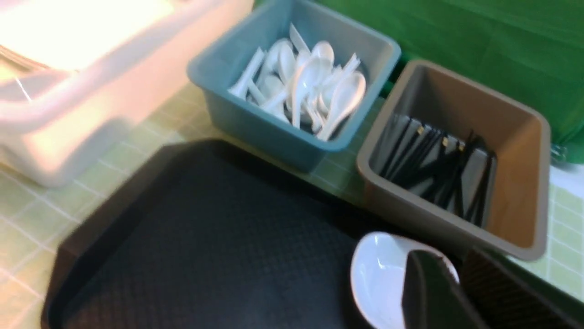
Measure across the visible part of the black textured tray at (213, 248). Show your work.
True size ≈ 32.9 cm
Edges: (71, 234), (363, 234)
Size in pixels = 363 - 71 = 292 px
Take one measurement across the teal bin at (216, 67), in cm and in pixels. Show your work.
True size ≈ 22.9 cm
Edges: (219, 38), (365, 115)
Size in pixels = √((365 - 219)² + (115 - 38)²) = 165 px
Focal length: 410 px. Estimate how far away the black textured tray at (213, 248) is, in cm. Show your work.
Depth = focal length × true size / size in pixels = 410 × 32.9 / 292 = 46.2 cm
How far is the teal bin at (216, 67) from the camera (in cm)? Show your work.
Depth = focal length × true size / size in pixels = 410 × 22.9 / 165 = 56.9 cm
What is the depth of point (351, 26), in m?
0.665
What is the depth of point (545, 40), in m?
0.589
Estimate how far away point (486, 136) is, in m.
0.653
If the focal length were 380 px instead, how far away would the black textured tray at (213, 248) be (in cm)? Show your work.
Depth = focal length × true size / size in pixels = 380 × 32.9 / 292 = 42.8 cm
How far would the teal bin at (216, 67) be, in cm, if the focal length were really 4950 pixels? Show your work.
Depth = focal length × true size / size in pixels = 4950 × 22.9 / 165 = 687.0 cm
